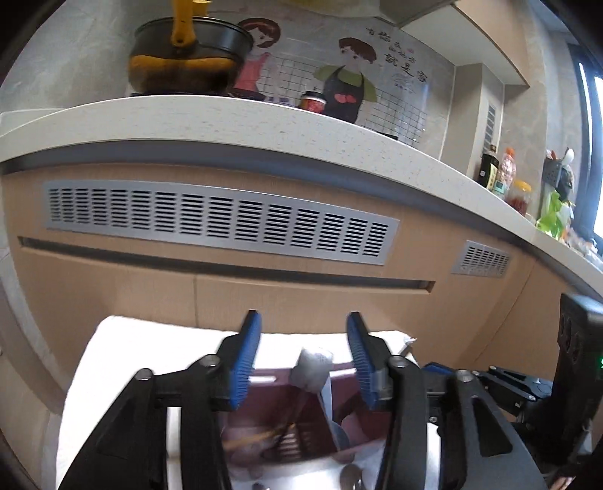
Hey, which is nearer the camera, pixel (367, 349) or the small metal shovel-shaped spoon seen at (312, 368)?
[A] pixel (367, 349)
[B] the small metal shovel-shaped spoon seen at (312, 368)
A
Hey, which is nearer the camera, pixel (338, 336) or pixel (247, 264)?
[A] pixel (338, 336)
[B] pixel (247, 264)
B
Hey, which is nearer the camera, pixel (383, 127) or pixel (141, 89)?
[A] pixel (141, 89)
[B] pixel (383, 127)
A
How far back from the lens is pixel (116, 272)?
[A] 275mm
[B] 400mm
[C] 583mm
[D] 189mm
A
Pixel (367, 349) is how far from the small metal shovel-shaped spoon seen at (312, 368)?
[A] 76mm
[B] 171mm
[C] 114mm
C
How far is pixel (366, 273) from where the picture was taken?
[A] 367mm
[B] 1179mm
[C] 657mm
A
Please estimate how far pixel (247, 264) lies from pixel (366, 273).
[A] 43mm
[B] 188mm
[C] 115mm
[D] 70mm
B
